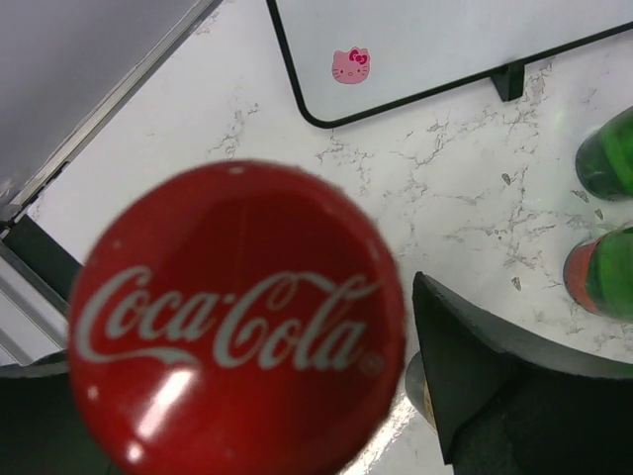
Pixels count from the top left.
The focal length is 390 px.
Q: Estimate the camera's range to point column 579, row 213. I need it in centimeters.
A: 31.3
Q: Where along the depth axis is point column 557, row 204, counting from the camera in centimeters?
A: 31.5
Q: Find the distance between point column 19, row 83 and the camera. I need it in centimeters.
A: 30.5
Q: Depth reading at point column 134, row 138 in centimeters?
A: 32.8
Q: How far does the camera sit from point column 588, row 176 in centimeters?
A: 30.1
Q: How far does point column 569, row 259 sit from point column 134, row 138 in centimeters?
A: 37.0
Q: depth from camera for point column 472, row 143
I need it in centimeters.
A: 32.2
